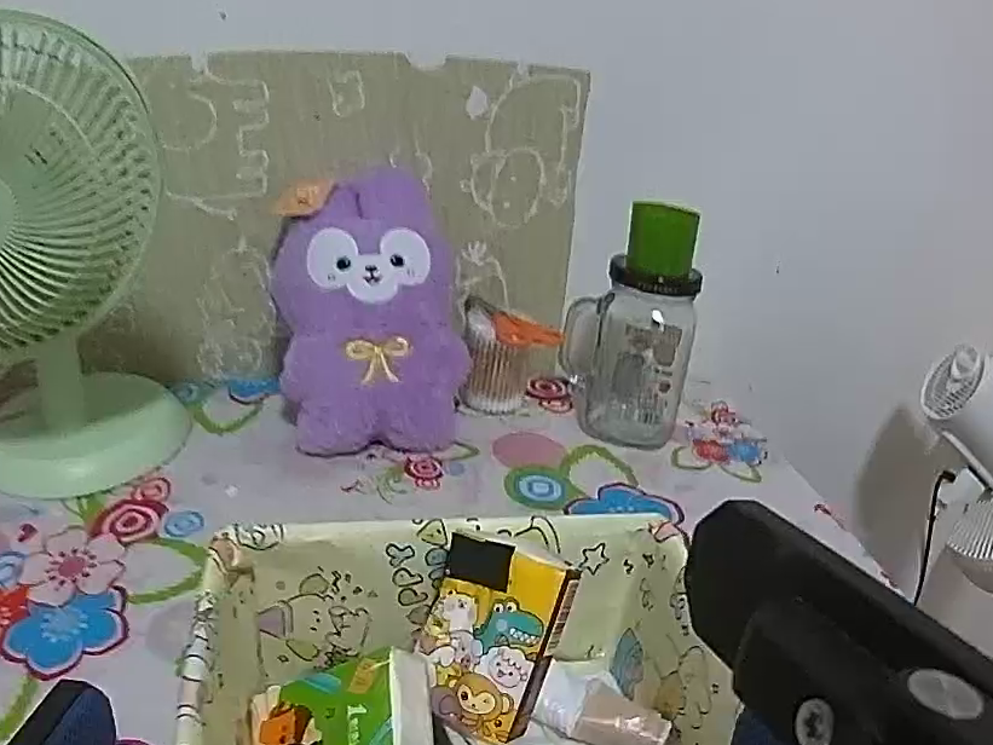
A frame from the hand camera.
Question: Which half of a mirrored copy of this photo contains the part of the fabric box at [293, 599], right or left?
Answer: right

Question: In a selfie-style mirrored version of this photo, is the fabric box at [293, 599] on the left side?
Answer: no

